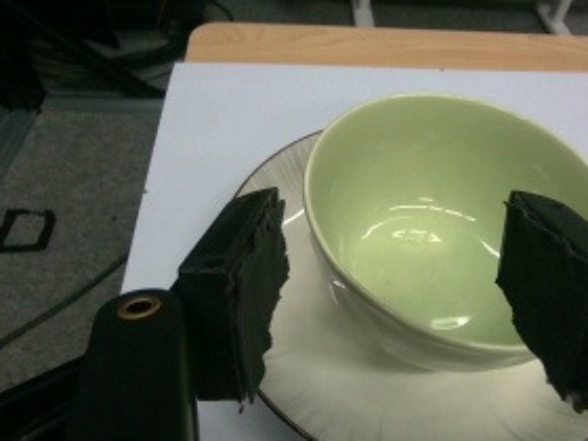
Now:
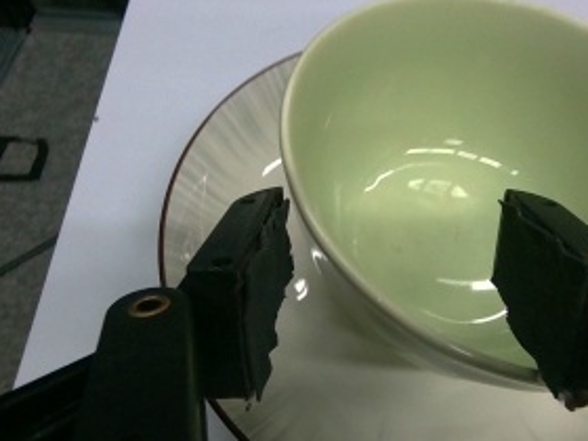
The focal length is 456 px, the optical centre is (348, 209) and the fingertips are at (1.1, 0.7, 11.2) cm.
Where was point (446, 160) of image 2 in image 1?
[421, 213]
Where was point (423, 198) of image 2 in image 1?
[405, 244]
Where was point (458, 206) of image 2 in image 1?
[434, 249]
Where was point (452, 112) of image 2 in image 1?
[426, 176]
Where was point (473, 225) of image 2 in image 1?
[446, 262]
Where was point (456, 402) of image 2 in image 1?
[441, 396]
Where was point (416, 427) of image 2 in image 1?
[409, 415]
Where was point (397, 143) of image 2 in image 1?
[384, 202]
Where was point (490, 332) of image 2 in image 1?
[473, 334]
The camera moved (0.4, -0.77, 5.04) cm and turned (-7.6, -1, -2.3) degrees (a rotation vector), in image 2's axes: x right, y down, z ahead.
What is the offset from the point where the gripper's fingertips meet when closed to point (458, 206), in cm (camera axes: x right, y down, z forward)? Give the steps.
Match in image 1: (434, 249)
Lens distortion: small
With the camera's turn undone = (434, 249) rotated by (7.6, 1, 2.3) degrees = (442, 192)
Disparity in x = 442 − 458 = -16 px
Pixels from centre = 442 − 348 = 94 px
Depth = (focal length × move right − pixels from centre × move ahead) ÷ disparity = (456 × 0.4 − 94 × 5.04) ÷ (-16) = (182.4 − 473.76) ÷ (-16) = -291.36 ÷ (-16) = 18.2 cm
Right of the camera = (x − centre x) × depth ÷ focal length = (458 − 348) × 18.2 ÷ 456 = 4.4 cm
Down from the camera = (y − centre y) × depth ÷ focal length = (206 − 209) × 18.2 ÷ 456 = -0.1 cm
From the fingertips = (right, down, depth) − fingertips = (4.4, -0.1, 18.2) − (1.1, 0.7, 11.2) = (3.3, -0.8, 7.0) cm
Is that point where the fingertips would close? no
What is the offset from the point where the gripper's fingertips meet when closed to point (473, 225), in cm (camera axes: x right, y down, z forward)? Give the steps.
Match in image 1: (446, 262)
Lens distortion: small
With the camera's turn undone = (446, 262) rotated by (7.6, 1, 2.3) degrees = (453, 205)
Disparity in x = 453 − 473 = -20 px
Pixels from centre = 453 − 348 = 105 px
Depth = (focal length × move right − pixels from centre × move ahead) ÷ disparity = (456 × 0.4 − 105 × 5.04) ÷ (-20) = (182.4 − 529.2) ÷ (-20) = -346.8 ÷ (-20) = 17.3 cm
Right of the camera = (x − centre x) × depth ÷ focal length = (473 − 348) × 17.3 ÷ 456 = 4.7 cm
Down from the camera = (y − centre y) × depth ÷ focal length = (225 − 209) × 17.3 ÷ 456 = 0.6 cm
From the fingertips = (right, down, depth) − fingertips = (4.7, 0.6, 17.3) − (1.1, 0.7, 11.2) = (3.6, -0.1, 6.1) cm
Is that point where the fingertips would close? no
